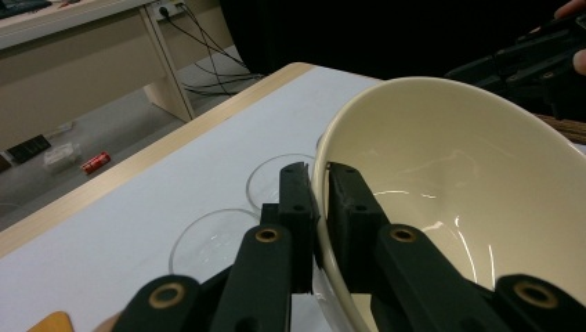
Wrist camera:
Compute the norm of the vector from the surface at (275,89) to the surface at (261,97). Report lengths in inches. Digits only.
1.5

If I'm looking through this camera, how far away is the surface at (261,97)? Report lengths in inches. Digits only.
23.4

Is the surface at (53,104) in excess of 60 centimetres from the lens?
Yes

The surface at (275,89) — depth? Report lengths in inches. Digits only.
24.1

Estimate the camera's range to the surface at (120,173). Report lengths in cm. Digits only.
47.7

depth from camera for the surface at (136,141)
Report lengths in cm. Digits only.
182.1

